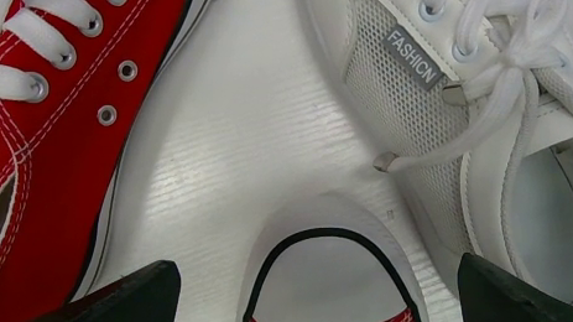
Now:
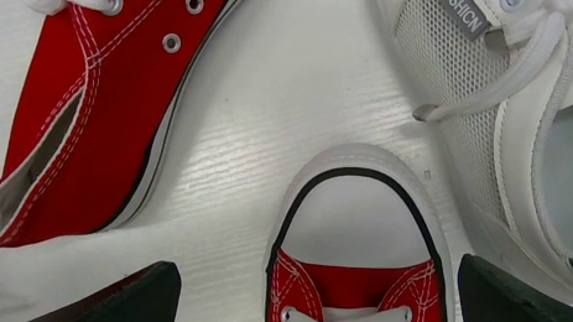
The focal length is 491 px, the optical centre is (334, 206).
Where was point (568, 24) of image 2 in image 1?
[525, 76]
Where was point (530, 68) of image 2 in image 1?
[492, 123]
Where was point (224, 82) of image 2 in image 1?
[168, 141]
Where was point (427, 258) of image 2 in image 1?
[404, 307]
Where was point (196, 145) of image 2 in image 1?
[145, 211]
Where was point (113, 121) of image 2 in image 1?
[52, 210]
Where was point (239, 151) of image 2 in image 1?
[193, 213]
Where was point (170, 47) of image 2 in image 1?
[105, 120]
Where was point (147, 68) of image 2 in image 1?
[84, 147]
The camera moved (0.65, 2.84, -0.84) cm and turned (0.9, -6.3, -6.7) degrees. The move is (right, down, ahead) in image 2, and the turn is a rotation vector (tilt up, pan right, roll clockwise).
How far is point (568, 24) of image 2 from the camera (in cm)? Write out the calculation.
Same point in image 1: (525, 76)
Lens distortion: small
With the camera's turn undone = (525, 76) rotated by (-0.9, 6.3, 6.7) degrees = (604, 105)
Disparity in y = 105 - 24 = 81 px
Pixels from centre = 105 - 206 = -101 px
Depth = (focal length · move down - pixels from centre · move ahead) / disparity = (491 · 2.84 - (-101) · (-0.84)) / 81 = (1394.44 - 84.84) / 81 = 1309.6 / 81 = 16.2 cm
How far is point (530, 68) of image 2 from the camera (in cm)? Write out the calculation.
Same point in image 1: (492, 123)
Lens distortion: small
With the camera's turn undone = (492, 123) rotated by (-0.9, 6.3, 6.7) degrees = (562, 150)
Disparity in y = 150 - 68 = 82 px
Pixels from centre = 150 - 206 = -56 px
Depth = (focal length · move down - pixels from centre · move ahead) / disparity = (491 · 2.84 - (-56) · (-0.84)) / 82 = (1394.44 - 47.04) / 82 = 1347.4 / 82 = 16.4 cm
